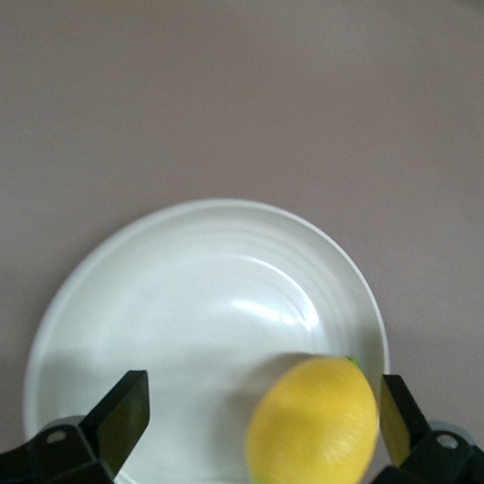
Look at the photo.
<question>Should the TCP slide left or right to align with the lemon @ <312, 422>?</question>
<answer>Right</answer>
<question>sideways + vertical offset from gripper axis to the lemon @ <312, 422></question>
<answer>2.1 cm right, 2.5 cm down</answer>
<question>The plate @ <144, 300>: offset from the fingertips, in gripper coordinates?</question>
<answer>6.8 cm left, 2.8 cm up, 5.1 cm forward</answer>
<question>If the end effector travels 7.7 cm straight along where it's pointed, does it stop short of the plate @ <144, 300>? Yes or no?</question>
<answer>No</answer>
